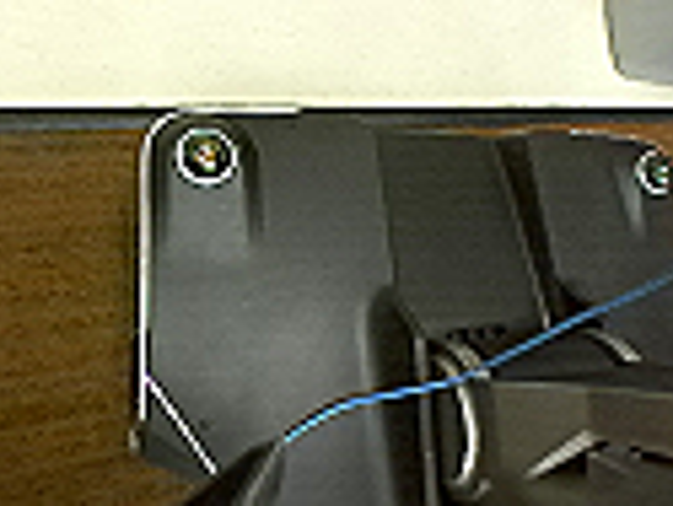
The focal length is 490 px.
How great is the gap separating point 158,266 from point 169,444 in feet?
0.481

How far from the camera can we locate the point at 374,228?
1.566ft

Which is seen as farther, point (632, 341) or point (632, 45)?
point (632, 45)

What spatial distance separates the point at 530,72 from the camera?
0.913 meters

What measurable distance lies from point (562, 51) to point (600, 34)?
10.6 cm

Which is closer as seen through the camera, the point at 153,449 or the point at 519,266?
the point at 153,449

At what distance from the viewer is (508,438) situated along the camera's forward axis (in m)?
0.344

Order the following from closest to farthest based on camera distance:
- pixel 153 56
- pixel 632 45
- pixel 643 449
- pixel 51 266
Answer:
pixel 643 449
pixel 51 266
pixel 153 56
pixel 632 45

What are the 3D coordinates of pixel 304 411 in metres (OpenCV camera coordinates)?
(-0.027, 0.135, 0.414)

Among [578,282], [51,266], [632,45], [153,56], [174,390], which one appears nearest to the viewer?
[174,390]

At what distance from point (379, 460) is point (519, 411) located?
0.134m

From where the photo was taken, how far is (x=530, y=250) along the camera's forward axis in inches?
21.78

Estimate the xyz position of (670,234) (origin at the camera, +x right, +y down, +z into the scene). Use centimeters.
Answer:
(41.1, -2.3, 59.0)

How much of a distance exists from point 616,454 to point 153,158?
1.348 feet

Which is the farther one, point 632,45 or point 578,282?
point 632,45

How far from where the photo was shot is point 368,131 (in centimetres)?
50.2

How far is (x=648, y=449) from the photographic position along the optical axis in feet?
0.844

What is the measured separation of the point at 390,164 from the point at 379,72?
1.182 feet

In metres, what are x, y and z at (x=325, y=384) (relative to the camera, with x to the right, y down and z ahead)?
(-0.009, 0.115, 0.424)

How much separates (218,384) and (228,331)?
4.5cm

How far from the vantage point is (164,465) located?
1.336 ft

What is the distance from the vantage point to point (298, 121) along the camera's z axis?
0.484 metres

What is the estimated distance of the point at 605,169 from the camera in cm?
58.6
